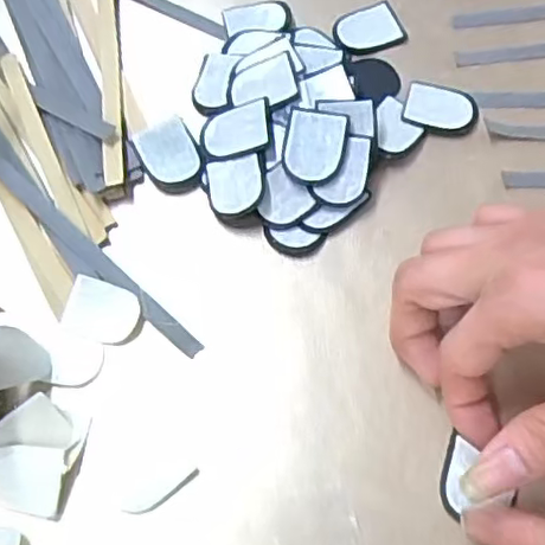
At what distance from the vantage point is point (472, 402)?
255mm

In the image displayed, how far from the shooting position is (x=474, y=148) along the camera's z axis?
324mm

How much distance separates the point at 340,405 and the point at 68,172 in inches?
6.27

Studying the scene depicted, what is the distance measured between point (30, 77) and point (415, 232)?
19.9 centimetres

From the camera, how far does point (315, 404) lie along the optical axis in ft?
0.900

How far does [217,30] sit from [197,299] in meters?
0.150

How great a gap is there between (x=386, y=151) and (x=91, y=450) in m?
0.177

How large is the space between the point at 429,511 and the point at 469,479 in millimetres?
32

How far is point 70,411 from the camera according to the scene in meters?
0.277

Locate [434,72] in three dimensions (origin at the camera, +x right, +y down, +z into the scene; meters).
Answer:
(0.079, -0.097, 0.346)

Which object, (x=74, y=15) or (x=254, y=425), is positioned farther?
(x=74, y=15)

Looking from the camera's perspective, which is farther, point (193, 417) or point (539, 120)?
point (539, 120)

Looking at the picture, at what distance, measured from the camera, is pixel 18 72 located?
13.76 inches

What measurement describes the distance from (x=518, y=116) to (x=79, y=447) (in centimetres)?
24.0

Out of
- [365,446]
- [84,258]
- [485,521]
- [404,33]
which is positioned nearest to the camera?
[485,521]

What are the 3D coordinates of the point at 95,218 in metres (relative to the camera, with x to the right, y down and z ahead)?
(-0.077, -0.023, 0.312)

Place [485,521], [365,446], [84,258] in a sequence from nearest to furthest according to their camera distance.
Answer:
[485,521] < [365,446] < [84,258]

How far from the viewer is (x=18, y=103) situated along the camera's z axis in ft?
1.121

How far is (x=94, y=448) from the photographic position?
270 mm

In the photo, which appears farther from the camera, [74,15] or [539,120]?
[74,15]

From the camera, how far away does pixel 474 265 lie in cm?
24.9

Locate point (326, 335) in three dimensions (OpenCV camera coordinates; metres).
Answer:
(0.022, 0.026, 0.288)

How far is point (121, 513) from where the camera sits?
258mm
